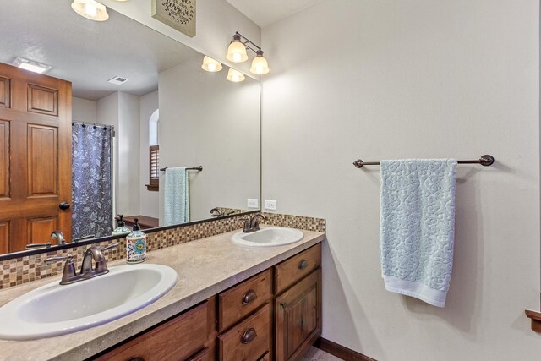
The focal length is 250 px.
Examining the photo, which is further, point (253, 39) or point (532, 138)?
point (253, 39)

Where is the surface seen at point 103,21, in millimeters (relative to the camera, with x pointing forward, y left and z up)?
(1245, 826, 787)

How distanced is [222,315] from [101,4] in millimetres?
1561

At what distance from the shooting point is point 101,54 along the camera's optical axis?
1.27 metres

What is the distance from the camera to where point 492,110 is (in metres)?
1.27

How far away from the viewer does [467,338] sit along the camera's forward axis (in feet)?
4.38

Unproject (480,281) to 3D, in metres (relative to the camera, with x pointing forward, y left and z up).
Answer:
(1.30, -1.09, -0.53)

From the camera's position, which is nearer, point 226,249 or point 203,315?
point 203,315

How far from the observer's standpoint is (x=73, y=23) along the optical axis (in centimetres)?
116

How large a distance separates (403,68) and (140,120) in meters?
1.59

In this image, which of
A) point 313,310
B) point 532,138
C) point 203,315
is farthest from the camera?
point 313,310

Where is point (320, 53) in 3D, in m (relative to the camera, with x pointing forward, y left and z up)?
(1.82, -0.36, 0.92)

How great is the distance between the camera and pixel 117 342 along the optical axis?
71 cm

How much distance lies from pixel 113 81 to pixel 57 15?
32cm

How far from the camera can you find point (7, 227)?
97 centimetres

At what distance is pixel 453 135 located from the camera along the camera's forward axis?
1.36 metres

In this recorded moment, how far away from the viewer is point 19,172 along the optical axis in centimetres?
100

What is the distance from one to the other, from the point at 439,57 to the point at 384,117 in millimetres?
413

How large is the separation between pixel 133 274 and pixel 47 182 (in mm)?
540

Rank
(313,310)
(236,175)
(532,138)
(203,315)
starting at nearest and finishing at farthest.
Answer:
(203,315) → (532,138) → (313,310) → (236,175)

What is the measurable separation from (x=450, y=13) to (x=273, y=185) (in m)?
1.52

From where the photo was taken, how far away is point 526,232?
1203mm

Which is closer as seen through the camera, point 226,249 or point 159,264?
point 159,264
